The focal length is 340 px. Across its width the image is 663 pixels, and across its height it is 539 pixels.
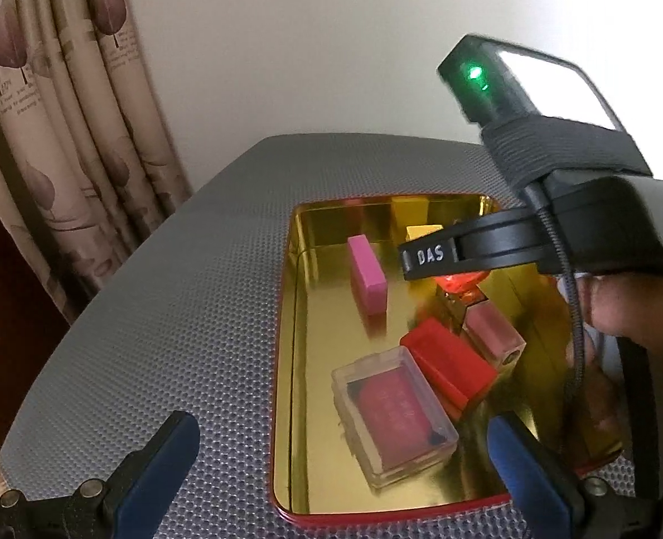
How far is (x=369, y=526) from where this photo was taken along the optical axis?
5.54 inches

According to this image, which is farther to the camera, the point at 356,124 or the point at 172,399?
the point at 356,124

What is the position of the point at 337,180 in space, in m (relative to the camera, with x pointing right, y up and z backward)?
(0.007, 0.111, -0.420)

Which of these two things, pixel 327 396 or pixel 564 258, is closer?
pixel 564 258

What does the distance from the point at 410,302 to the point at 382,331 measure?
0.034 meters

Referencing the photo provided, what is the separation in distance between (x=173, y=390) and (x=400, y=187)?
1.032 ft

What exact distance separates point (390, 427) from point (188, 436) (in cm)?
11.4

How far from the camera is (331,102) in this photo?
21.13 inches

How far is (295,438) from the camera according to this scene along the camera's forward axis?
0.177 metres

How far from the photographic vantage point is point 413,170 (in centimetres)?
42.0

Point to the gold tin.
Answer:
[285,382]

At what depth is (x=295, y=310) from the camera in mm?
242

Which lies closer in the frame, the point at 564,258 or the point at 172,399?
the point at 564,258

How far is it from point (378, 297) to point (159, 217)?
26.11 inches

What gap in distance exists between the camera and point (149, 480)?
0.065 meters

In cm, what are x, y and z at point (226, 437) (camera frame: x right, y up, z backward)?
(-6.7, -10.3, -18.9)

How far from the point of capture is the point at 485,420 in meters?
0.174

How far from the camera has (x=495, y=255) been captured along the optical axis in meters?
0.117
